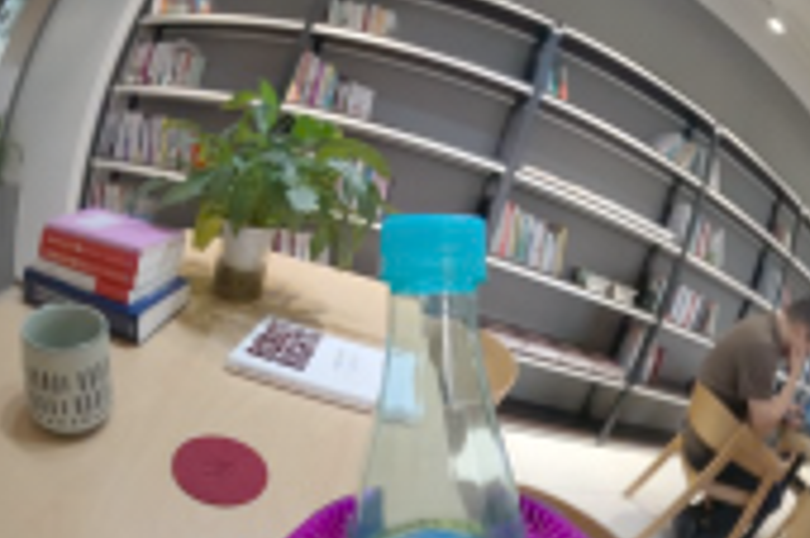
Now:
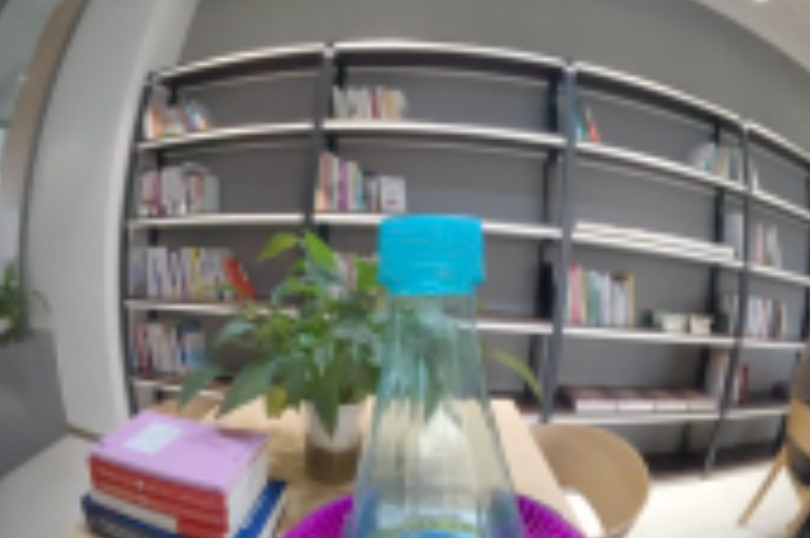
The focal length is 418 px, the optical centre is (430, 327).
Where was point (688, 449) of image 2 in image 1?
[589, 413]
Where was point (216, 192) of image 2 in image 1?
[200, 71]
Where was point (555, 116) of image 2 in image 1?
[532, 69]
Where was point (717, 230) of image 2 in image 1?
[663, 215]
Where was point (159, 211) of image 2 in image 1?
[144, 80]
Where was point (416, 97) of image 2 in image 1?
[407, 22]
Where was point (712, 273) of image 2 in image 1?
[649, 252]
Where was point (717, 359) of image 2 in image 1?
[634, 333]
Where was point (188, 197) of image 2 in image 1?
[173, 71]
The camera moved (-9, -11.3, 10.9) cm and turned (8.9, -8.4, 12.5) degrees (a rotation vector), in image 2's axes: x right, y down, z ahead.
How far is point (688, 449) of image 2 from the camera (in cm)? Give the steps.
Match in image 1: (589, 413)
Lens distortion: too large to triangulate
Estimated depth: about 219.4 cm
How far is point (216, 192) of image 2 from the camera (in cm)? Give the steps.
Match in image 1: (200, 71)
Lens distortion: too large to triangulate
Estimated depth: about 187.6 cm
